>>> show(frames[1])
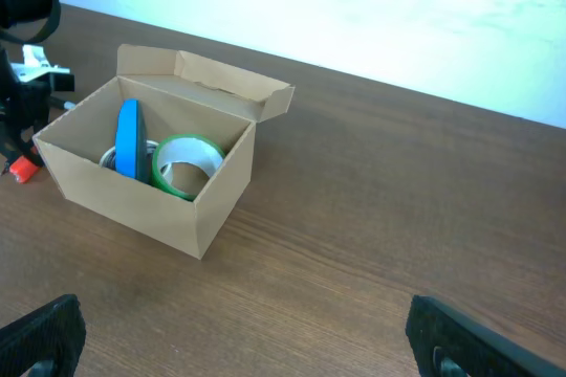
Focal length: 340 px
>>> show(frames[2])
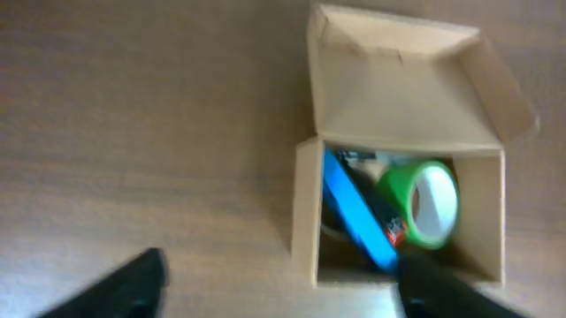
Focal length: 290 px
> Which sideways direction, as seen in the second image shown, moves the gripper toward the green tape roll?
Right
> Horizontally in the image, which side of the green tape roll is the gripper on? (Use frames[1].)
Right
